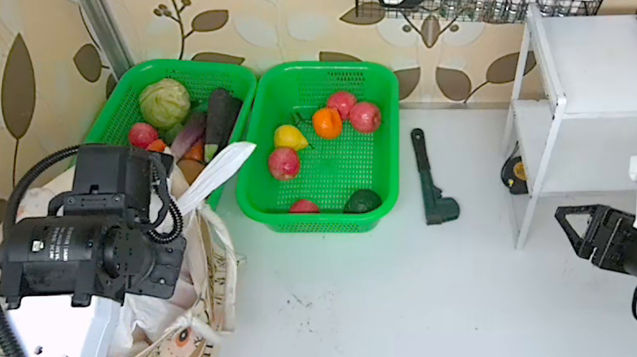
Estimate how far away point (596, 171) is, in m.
0.921
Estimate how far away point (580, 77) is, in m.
0.802
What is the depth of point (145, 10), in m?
1.092
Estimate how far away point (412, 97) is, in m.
1.250
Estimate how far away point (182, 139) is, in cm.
107.9
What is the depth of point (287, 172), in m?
1.071
